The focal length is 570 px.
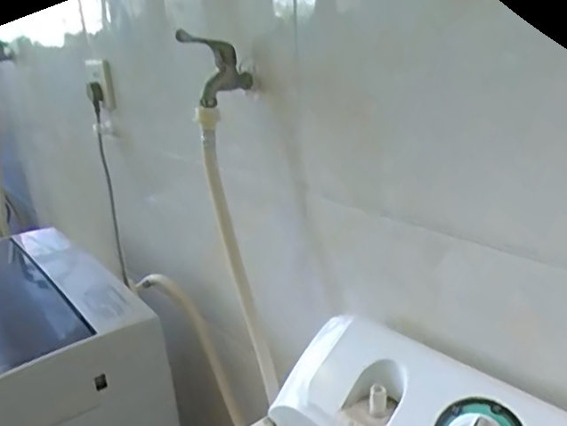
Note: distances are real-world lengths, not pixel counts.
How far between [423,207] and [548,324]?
0.492 feet

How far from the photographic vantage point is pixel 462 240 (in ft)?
1.73

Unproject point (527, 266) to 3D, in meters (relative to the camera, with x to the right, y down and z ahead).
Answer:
(0.208, 0.046, 0.483)

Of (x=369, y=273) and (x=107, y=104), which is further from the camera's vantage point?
(x=107, y=104)

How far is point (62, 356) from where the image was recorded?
762mm

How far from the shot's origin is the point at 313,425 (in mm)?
577

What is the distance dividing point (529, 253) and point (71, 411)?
2.078 feet

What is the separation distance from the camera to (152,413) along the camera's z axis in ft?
2.87

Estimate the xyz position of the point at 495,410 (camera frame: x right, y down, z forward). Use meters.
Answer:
(0.178, 0.165, 0.477)

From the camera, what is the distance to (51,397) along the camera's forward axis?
2.503 feet

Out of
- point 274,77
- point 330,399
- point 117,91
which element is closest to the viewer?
point 330,399

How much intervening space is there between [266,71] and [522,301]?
1.257 feet

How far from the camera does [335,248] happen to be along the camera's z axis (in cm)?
65.5

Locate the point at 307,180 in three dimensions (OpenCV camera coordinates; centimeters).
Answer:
(2.8, -3.8, 66.7)

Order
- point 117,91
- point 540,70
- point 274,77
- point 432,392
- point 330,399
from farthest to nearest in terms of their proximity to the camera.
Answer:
point 117,91, point 274,77, point 330,399, point 432,392, point 540,70

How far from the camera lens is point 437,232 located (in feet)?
1.78

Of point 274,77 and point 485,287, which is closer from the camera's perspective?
point 485,287

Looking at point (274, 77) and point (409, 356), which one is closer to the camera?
point (409, 356)

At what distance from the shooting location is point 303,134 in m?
0.65

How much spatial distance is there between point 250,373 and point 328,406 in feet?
1.40

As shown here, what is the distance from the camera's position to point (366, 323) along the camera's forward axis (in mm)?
591

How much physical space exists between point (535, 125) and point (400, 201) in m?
0.14

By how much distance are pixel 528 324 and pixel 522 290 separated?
0.03 m
